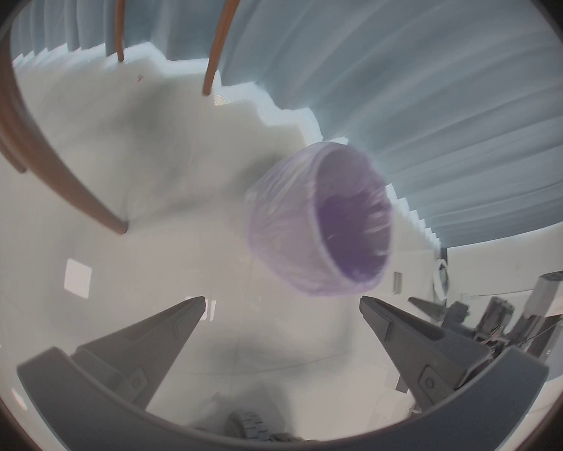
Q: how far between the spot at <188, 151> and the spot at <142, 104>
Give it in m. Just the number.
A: 0.202
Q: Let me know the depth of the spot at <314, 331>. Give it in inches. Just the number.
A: 18.3
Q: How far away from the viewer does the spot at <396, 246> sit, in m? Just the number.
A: 0.817
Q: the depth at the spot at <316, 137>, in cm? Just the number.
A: 60.3
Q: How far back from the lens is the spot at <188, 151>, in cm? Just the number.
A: 34.8
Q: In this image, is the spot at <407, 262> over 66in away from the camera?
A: No
